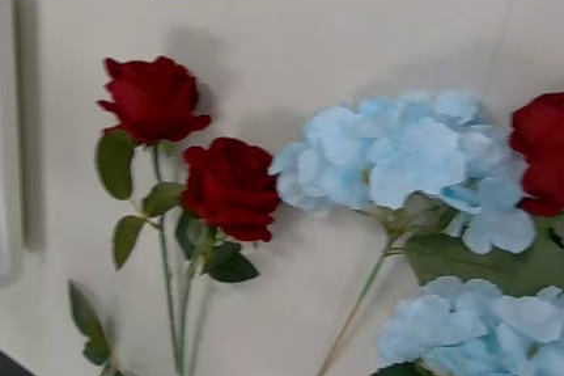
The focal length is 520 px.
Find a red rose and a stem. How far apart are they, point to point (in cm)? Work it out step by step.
Red rose: pixel (162, 98), depth ~ 41.2 cm
Stem: pixel (373, 273), depth ~ 37.7 cm
Difference across the image ~ 21.6 cm
Depth difference = 41.2 - 37.7 = 3.5 cm
Distance = sqrt(difference across the image**2 + depth difference**2) = sqrt(21.6**2 + 3.5**2) = 21.9 cm
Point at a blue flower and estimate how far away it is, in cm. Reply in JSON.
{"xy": [550, 360], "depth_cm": 26.5}
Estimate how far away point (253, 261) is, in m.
0.461
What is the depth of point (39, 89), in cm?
56.4
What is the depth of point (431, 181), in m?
0.281
